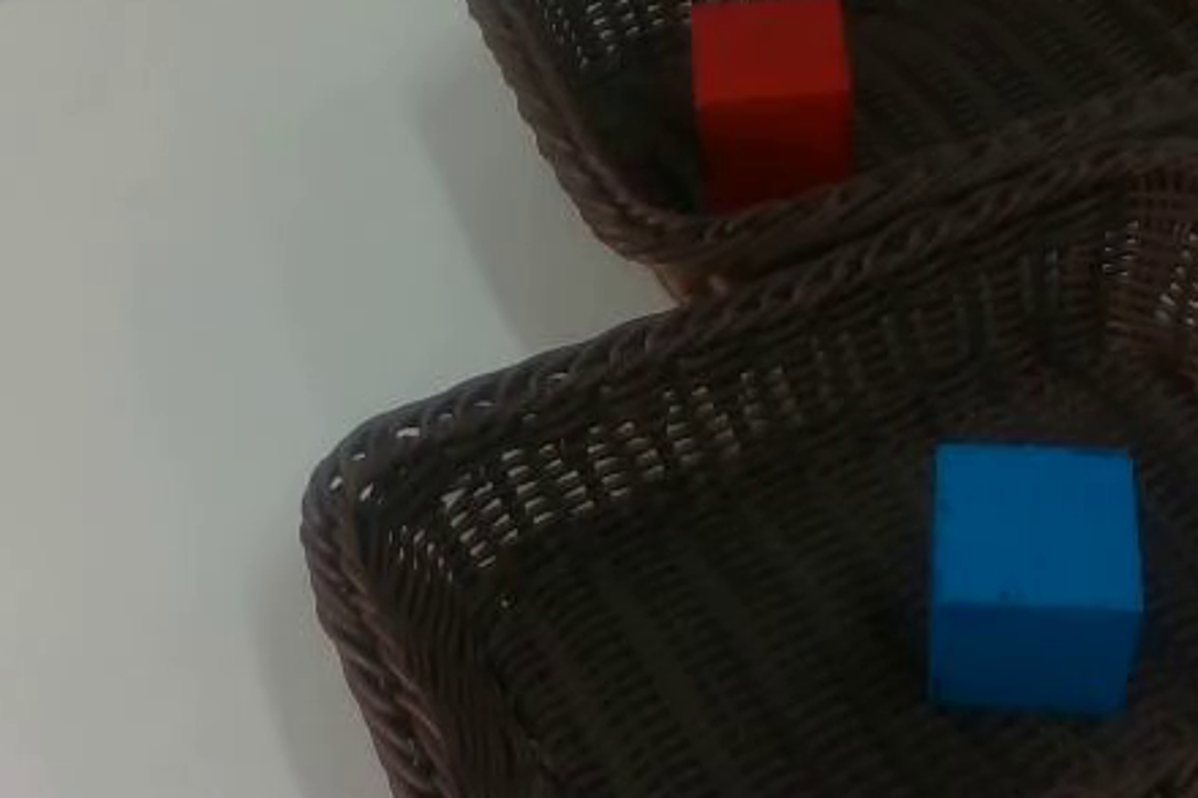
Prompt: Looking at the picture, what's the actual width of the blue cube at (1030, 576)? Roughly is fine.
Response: about 5 cm

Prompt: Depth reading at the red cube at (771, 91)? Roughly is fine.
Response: about 52 cm

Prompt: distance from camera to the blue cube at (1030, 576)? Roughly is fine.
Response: about 41 cm

